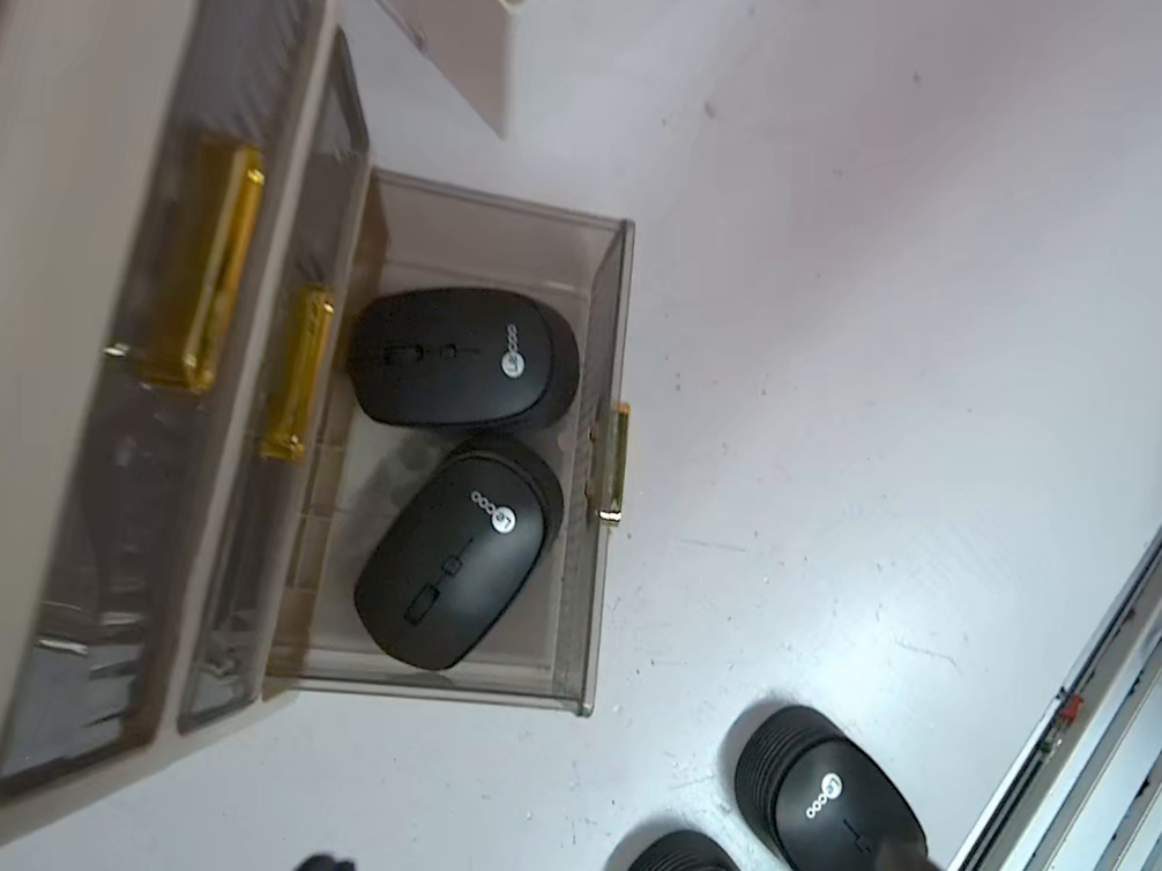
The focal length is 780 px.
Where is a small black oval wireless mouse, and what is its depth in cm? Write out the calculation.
Pixel: (826, 808)
Edges: (784, 857), (879, 769)
Span in the image = √((879 − 784)² + (857 − 769)²) = 129 px
True span ≈ 5.7 cm
Depth = focal length × true span / span in the image = 780 × 5.7 / 129 = 34.5 cm
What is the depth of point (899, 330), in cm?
41.8
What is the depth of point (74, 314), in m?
0.116
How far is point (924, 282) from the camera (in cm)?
42.5
